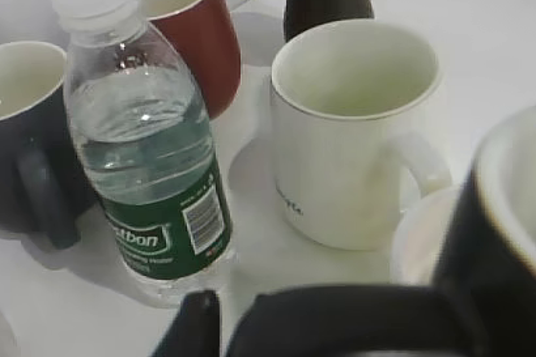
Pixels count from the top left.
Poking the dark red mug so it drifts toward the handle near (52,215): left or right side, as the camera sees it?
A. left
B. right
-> B.
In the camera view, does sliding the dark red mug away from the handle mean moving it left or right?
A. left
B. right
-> B.
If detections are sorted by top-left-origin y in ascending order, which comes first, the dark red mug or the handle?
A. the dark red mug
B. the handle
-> A.
